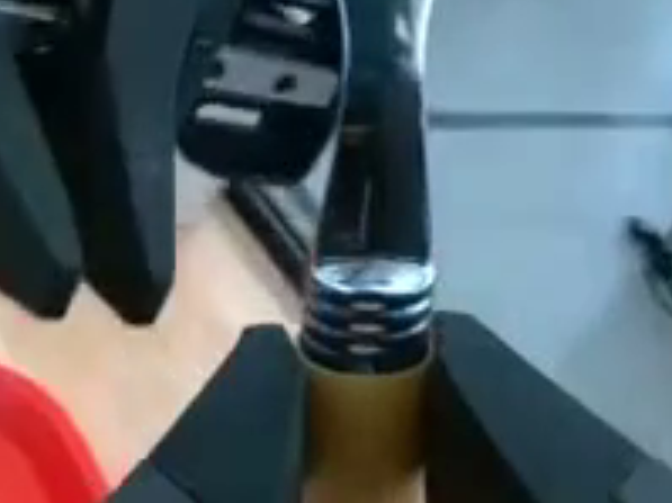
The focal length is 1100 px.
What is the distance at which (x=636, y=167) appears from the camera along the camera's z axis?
10.935 ft

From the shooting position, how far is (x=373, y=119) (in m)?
0.100

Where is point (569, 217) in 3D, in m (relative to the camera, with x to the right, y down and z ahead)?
(0.594, -0.092, 2.901)

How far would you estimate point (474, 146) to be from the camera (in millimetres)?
2985

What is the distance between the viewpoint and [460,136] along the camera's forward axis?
2.980m

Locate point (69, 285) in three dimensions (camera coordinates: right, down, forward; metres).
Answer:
(-0.038, 0.005, 0.151)

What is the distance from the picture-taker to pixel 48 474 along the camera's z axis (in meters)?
0.489

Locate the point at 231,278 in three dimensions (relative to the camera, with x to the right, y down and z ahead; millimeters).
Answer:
(-66, 16, 669)

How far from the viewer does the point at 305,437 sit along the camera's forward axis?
9.9 cm

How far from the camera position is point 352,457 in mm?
99

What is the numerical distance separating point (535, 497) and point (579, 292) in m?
2.638

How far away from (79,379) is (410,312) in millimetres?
479

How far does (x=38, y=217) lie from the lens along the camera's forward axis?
0.153 meters

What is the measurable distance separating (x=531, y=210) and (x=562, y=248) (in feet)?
0.427

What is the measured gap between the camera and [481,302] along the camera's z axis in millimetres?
2438
